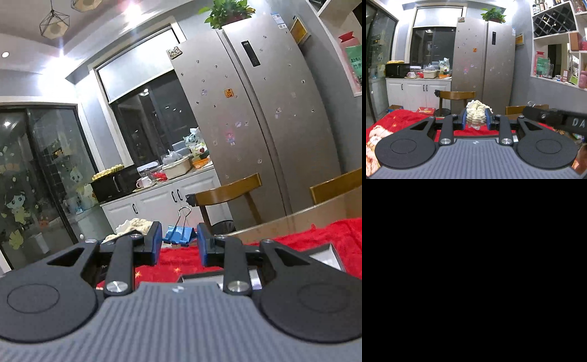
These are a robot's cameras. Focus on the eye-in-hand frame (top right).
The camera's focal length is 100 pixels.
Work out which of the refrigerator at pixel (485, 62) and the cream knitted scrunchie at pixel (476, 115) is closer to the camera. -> cream knitted scrunchie
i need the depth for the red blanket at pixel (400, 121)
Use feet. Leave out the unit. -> 1.4
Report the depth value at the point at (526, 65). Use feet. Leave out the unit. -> 4.5
